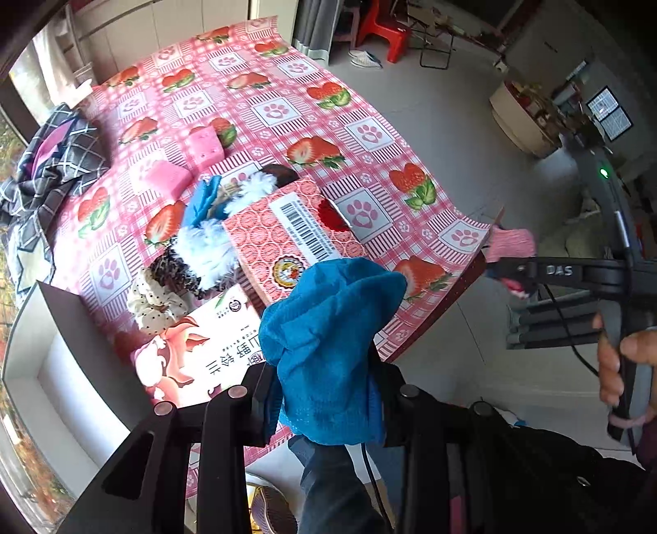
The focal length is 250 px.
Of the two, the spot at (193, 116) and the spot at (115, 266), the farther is the spot at (193, 116).
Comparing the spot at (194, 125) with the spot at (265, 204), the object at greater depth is the spot at (194, 125).
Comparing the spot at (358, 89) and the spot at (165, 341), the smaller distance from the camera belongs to the spot at (165, 341).
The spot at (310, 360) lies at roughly 81 mm from the camera.
